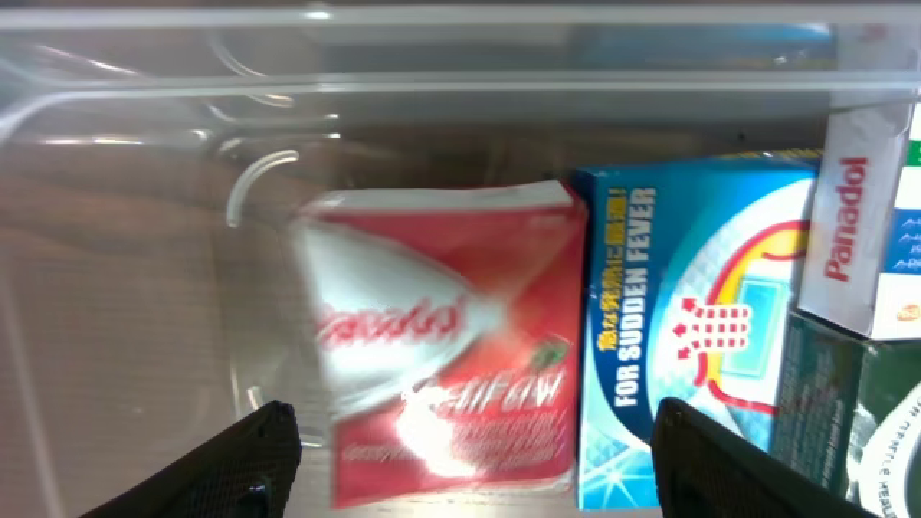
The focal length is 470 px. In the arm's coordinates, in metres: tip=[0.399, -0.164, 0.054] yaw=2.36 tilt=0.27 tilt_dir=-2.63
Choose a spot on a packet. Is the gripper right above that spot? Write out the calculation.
Packet: pixel (442, 268)
Where the gripper would land: (453, 371)
Offset right in the picture ~ -0.003 m
Offset up in the picture ~ 0.027 m
Picture right, in the arm's axes = (cos(yaw), sin(yaw)) = (cos(2.36), sin(2.36)) = (-0.710, 0.704)
Picture up, in the arm's axes = (-sin(yaw), cos(yaw)) = (-0.704, -0.710)
Move = offset right * picture right + offset up * picture up = -0.003 * (-0.710, 0.704) + 0.027 * (-0.704, -0.710) = (-0.017, -0.021) m
New position = tip + move = (0.399, -0.164) + (-0.017, -0.021) = (0.382, -0.185) m
Distance to move = sqrt((-0.017)**2 + (-0.021)**2) = 0.027 m
Lined up (within 0.02 m)? 0.027 >= 0.02, so no
